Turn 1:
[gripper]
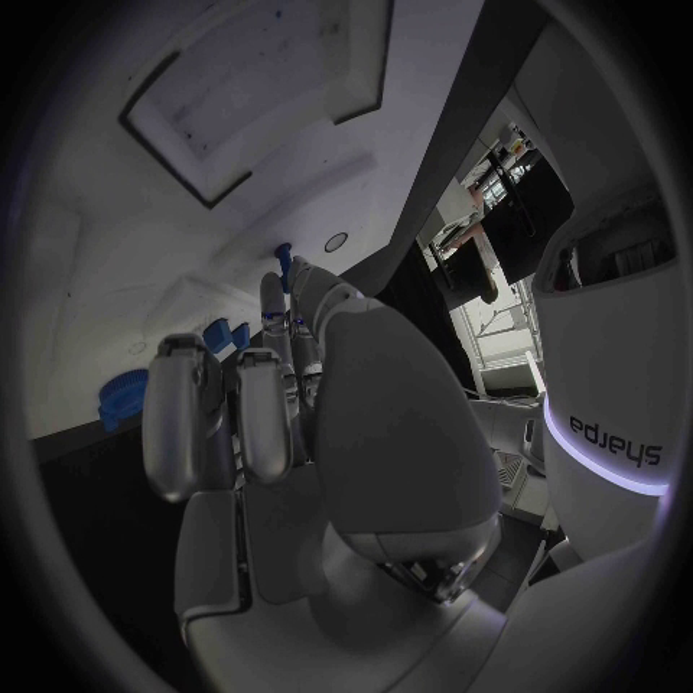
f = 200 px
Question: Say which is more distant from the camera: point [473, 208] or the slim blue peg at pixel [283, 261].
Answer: Point [473, 208] is more distant.

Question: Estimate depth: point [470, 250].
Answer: Its depth is about 1.267 m.

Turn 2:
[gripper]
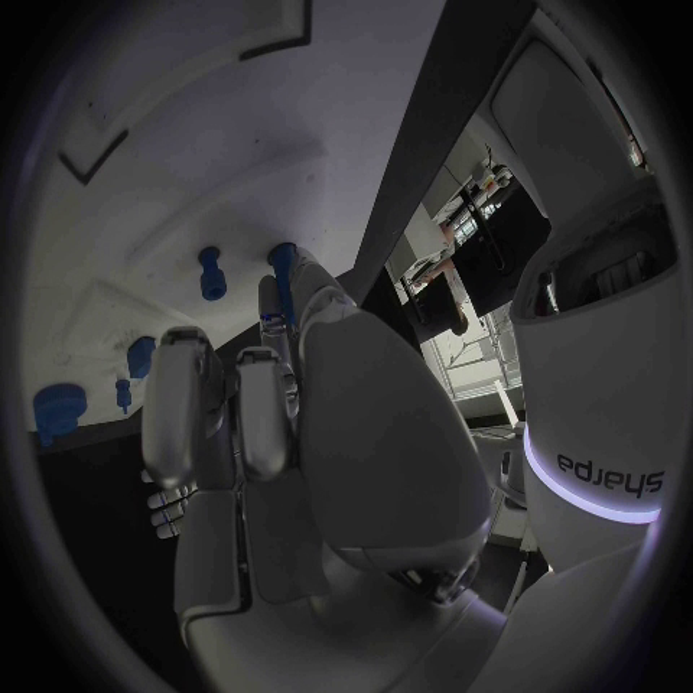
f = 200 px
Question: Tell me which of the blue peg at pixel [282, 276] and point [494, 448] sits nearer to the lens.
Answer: The blue peg at pixel [282, 276] is closer.

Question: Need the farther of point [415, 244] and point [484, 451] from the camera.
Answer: Point [415, 244].

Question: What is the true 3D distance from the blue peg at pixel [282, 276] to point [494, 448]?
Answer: roughly 0.469 m

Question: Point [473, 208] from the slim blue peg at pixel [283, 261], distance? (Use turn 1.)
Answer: 1.767 m

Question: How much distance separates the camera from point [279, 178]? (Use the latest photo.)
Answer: I'd say 0.076 m.

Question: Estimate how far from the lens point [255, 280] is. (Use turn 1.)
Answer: Roughly 0.135 m.

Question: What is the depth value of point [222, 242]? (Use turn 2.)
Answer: Point [222, 242] sits about 0.086 m away.

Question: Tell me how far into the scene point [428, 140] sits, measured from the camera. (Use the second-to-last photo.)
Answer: Estimated at 0.099 m.

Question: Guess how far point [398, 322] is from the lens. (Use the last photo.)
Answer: Looks like 1.413 m.

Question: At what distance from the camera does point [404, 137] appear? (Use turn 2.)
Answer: 0.094 m or so.

